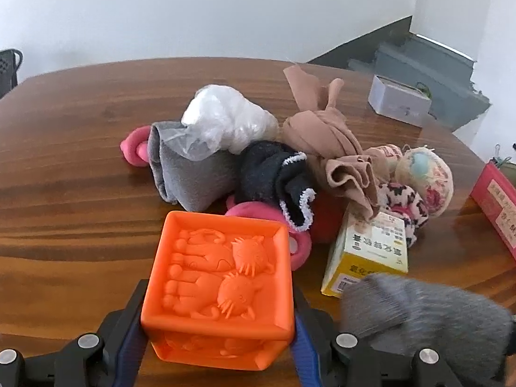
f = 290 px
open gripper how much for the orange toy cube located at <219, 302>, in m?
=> 0.053 metres
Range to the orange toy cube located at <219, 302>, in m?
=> 0.099 metres
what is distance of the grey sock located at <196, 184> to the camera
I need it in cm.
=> 20.5 centimetres
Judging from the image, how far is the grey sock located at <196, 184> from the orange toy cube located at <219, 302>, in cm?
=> 11.9 centimetres
